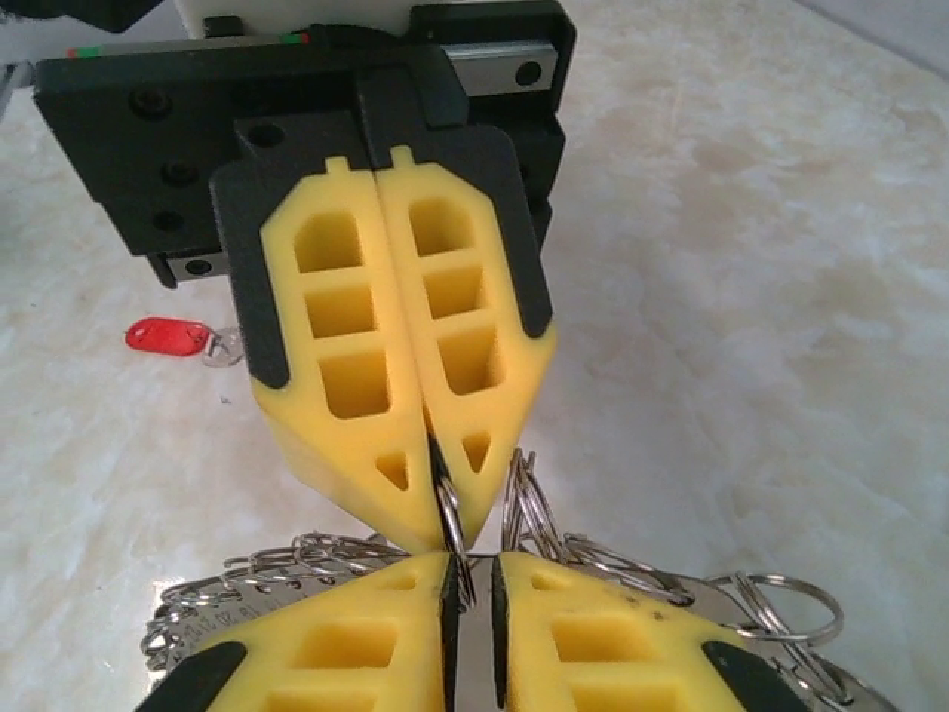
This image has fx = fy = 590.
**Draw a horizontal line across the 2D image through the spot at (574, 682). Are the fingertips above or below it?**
above

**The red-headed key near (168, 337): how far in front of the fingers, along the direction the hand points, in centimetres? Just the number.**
21.6

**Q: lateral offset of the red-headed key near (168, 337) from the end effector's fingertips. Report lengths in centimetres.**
left 16.3

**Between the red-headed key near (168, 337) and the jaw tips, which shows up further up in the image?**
the red-headed key near (168, 337)

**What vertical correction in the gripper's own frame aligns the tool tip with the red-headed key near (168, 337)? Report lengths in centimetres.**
down 5.0

